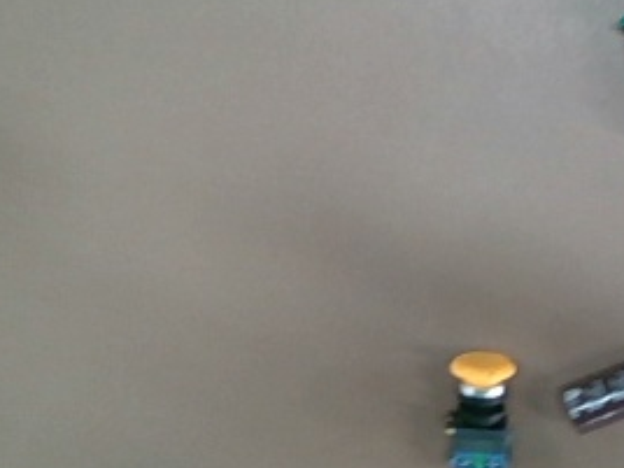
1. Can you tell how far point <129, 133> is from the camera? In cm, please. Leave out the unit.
59.5
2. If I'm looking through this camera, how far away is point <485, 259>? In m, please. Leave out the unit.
0.552
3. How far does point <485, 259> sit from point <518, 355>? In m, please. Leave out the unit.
0.064
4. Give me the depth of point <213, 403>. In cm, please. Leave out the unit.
61.1
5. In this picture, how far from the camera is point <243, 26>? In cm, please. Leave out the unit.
56.6
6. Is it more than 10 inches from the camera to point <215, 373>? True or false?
True.
